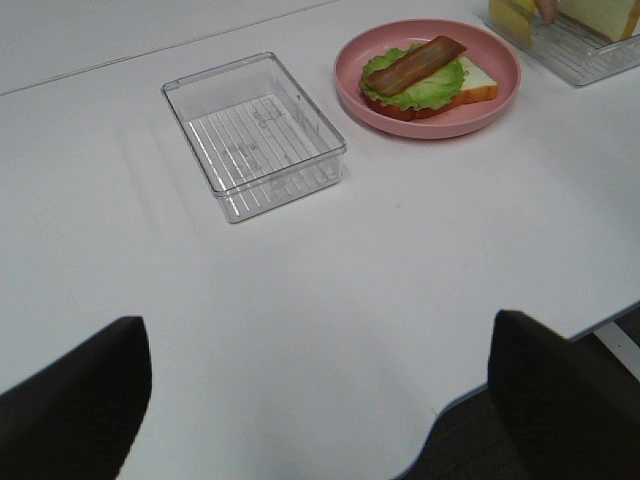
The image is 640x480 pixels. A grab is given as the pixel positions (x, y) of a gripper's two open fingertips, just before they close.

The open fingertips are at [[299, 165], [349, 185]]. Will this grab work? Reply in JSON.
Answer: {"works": true}

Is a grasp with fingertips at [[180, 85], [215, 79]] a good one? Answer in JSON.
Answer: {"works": false, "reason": "misses"}

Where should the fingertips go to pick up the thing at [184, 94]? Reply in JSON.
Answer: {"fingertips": [[284, 126], [328, 111]]}

